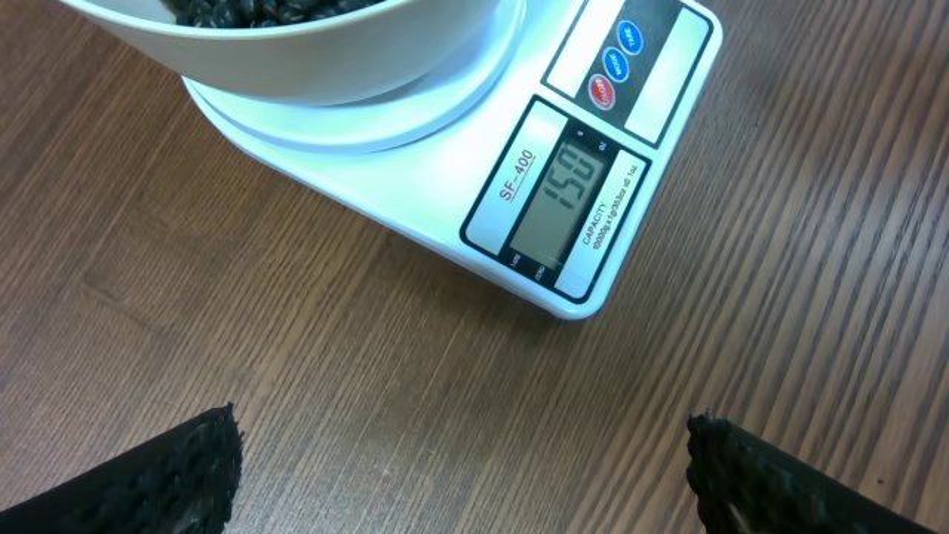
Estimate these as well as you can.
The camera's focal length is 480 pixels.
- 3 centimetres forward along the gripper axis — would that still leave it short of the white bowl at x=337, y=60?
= Yes
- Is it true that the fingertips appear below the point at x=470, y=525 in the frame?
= No
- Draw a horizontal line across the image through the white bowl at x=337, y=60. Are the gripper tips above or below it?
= Below
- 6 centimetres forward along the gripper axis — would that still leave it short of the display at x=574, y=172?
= Yes
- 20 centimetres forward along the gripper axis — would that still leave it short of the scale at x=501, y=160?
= No
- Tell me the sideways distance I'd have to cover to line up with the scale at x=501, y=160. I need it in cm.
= right: 1.1
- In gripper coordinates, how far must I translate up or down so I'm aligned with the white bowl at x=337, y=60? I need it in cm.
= up: 6.6
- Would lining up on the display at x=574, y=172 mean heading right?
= Yes
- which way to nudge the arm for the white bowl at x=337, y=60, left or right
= left
